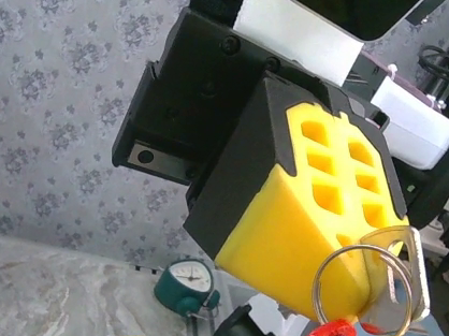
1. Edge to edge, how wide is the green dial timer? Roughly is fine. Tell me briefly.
The real width of the green dial timer is roughly 10cm.
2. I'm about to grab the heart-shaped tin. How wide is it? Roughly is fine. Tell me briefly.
I don't see any heart-shaped tin in this image.
